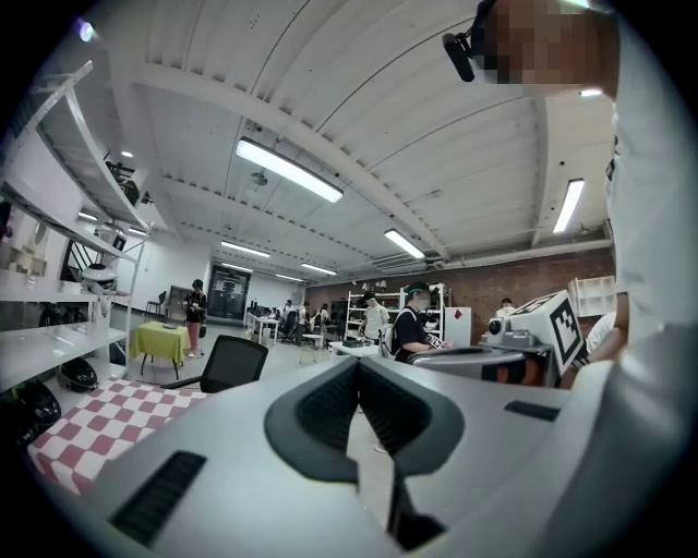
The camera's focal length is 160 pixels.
**Am I right that point (332,165) is closer to the camera than the dark doorway seen at (229,293), or not? Answer yes or no.**
yes

**Am I right that point (309,292) is closer to the camera than point (441,253), or not? Answer yes or no.**
no

**Am I right that point (393,195) is closer to the camera than point (247,294), or not? Answer yes or no.**
yes

**Am I right that point (477,327) is closer to the camera than point (303,315), or not? Answer yes or no.**
yes

